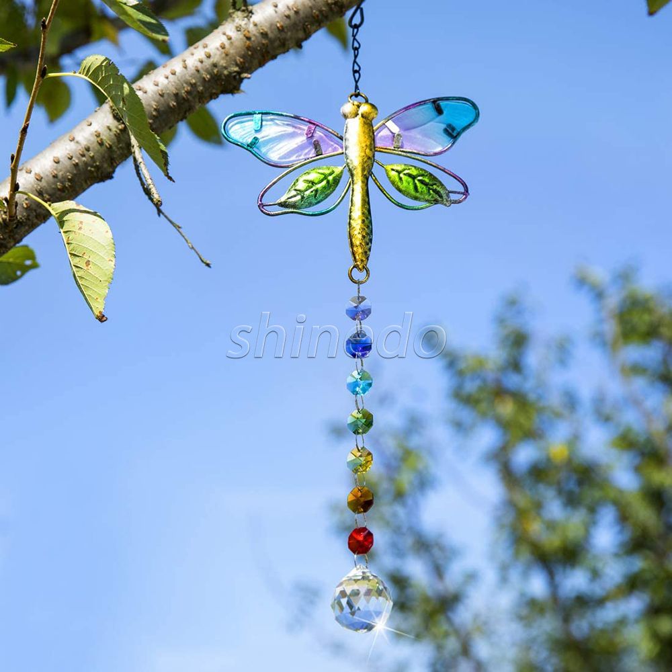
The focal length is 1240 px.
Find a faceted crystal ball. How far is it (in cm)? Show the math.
Position in the image: (361, 601)
Opposite edges: (360, 564), (362, 632)
Size in the image = √((362 − 360)² + (632 − 564)²) = 68 px
True size ≈ 3.4 cm
Distance from the camera = focal length × true size ÷ size in the image = 1240 × 3.4 ÷ 68 = 62.0 cm
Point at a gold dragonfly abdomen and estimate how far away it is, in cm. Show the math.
Position in the image: (359, 176)
Opposite edges: (359, 94), (361, 271)
Size in the image = √((361 − 359)² + (271 − 94)²) = 177 px
True size ≈ 9.5 cm
Distance from the camera = focal length × true size ÷ size in the image = 1240 × 9.5 ÷ 177 = 66.6 cm
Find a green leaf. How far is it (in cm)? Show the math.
Position in the image: (85, 249)
Opposite edges: (68, 201), (105, 319)
Size in the image = √((105 − 68)² + (319 − 201)²) = 124 px
True size ≈ 5.6 cm
Distance from the camera = focal length × true size ÷ size in the image = 1240 × 5.6 ÷ 124 = 56.0 cm
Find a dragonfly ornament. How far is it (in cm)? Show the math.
Position in the image: (359, 160)
Opposite edges: (230, 142), (476, 121)
Size in the image = √((476 − 230)² + (142 − 121)²) = 247 px
True size ≈ 13.7 cm
Distance from the camera = focal length × true size ÷ size in the image = 1240 × 13.7 ÷ 247 = 68.8 cm
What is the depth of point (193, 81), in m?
0.671
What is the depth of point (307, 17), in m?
0.688
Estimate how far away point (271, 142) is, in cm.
69.0
